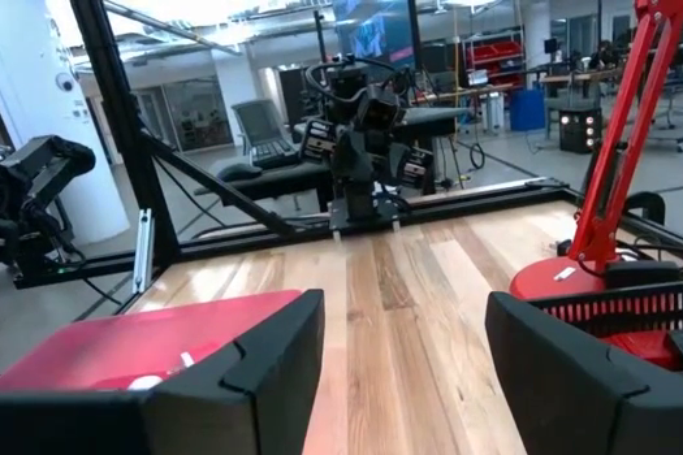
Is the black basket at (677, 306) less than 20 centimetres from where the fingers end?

no

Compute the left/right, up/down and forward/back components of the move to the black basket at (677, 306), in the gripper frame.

right: 25.1 centimetres, down: 12.4 centimetres and forward: 21.6 centimetres

